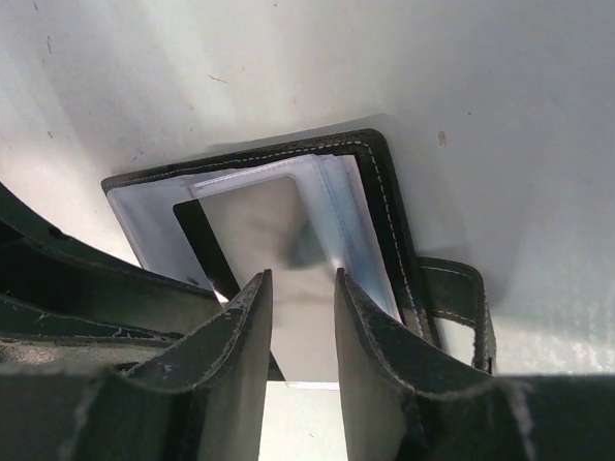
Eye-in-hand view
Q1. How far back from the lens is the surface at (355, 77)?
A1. 4.6in

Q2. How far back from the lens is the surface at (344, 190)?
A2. 5.1in

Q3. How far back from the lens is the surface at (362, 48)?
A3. 4.4in

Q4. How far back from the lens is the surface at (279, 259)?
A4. 6.3in

